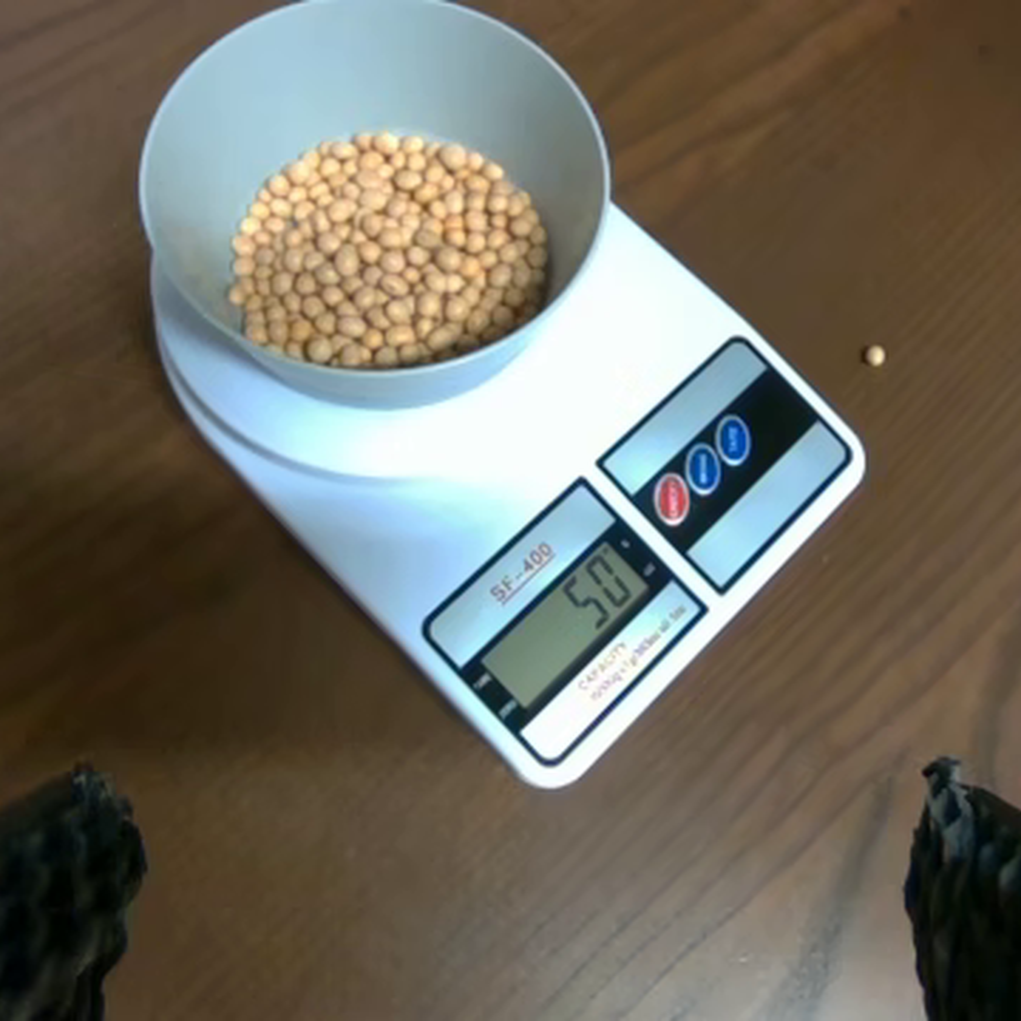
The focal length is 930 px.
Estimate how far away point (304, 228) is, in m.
0.272
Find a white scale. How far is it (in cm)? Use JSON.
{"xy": [554, 520], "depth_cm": 27.6}
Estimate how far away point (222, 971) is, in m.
0.249
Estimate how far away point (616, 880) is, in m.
0.264
